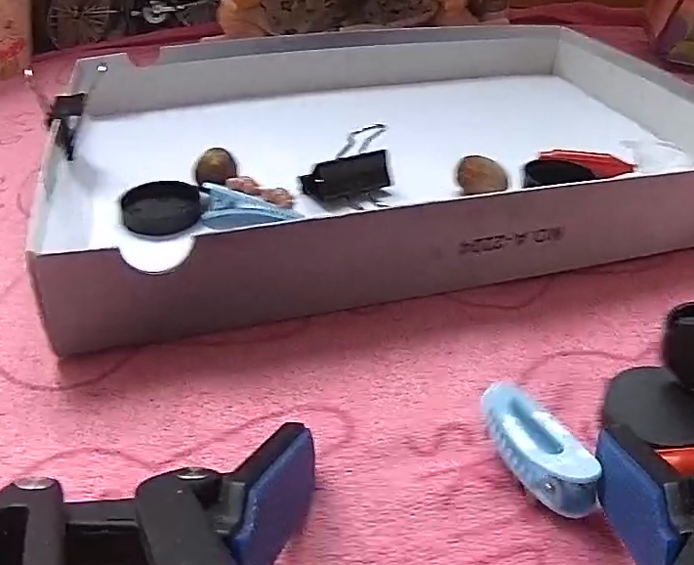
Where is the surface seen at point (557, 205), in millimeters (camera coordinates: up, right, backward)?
(25, 68, -228)

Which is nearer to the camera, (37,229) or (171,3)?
(37,229)

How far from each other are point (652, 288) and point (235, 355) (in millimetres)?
143

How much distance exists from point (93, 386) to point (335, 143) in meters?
0.187

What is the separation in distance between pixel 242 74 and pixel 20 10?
219mm

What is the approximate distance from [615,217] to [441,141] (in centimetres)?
12.8

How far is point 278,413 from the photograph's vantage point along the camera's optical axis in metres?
0.192

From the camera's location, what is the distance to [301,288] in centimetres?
21.9

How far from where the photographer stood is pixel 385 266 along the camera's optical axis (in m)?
0.223

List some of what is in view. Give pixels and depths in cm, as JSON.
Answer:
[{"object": "blue clip", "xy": [538, 449], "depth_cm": 15.8}]

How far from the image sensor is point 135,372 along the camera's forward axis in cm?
20.6

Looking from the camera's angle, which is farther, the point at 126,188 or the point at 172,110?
the point at 172,110

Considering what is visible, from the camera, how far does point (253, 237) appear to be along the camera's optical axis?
0.204m

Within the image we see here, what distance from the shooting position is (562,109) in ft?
1.287

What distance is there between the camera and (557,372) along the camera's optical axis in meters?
0.203

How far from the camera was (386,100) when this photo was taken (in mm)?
400

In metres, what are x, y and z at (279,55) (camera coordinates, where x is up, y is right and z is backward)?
(0.130, -0.041, -0.405)

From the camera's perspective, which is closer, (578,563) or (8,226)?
(578,563)
